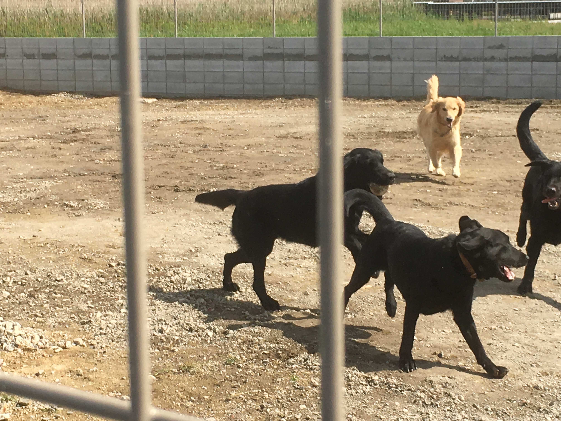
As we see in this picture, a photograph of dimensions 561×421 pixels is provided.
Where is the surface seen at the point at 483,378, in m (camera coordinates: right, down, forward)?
(0.94, 0.78, 3.57)

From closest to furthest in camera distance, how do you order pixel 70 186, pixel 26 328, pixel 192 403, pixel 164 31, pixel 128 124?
pixel 128 124 < pixel 192 403 < pixel 26 328 < pixel 70 186 < pixel 164 31

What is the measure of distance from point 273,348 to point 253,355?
0.45 feet

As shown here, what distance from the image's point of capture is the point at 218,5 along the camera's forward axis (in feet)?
54.6

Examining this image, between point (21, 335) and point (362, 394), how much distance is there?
179cm

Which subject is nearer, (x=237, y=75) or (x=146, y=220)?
(x=146, y=220)

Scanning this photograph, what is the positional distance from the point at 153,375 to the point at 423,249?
142 centimetres

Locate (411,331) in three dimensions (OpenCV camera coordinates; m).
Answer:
(0.62, 0.58, 3.67)

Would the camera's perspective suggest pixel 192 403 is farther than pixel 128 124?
Yes

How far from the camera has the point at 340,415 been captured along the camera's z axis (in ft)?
3.64

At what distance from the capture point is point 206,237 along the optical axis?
5.87 meters

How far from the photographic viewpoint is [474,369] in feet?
12.0

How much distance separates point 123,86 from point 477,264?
8.74ft

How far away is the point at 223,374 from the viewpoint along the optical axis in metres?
3.60

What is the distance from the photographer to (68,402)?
4.31 feet

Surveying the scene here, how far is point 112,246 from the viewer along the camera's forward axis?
564 centimetres

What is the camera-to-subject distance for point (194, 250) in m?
5.56

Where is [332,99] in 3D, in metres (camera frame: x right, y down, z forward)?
(0.07, -0.15, 1.02)

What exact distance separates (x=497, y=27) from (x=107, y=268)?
10.3 m

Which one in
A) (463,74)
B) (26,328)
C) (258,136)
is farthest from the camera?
(463,74)

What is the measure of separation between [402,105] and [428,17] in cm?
346

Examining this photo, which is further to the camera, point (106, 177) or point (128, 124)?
point (106, 177)

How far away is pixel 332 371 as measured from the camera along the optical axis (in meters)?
1.09
